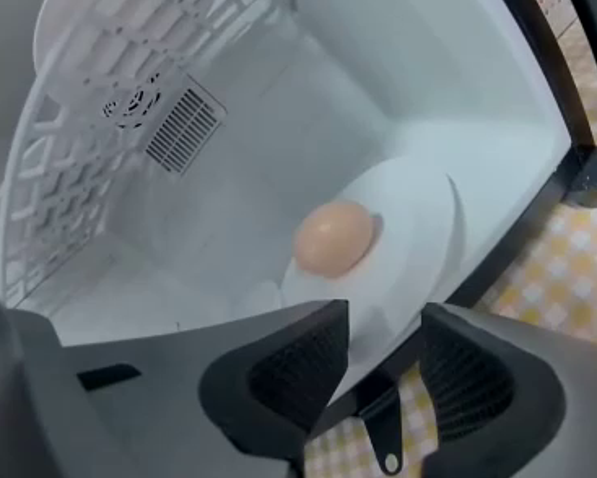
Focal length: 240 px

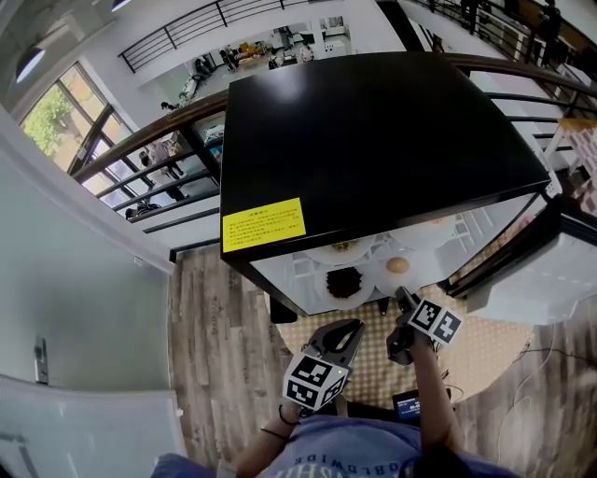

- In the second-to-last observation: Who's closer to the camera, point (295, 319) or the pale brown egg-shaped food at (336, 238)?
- Looks like point (295, 319).
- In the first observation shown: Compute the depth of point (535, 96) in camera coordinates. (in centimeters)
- I'd estimate 6.2 centimeters.
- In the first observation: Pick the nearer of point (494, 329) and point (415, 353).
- It's point (494, 329).
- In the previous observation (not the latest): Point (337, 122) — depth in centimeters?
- Roughly 24.4 centimeters from the viewpoint.
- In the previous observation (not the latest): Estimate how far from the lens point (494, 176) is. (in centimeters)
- The camera is 9.8 centimeters from point (494, 176).
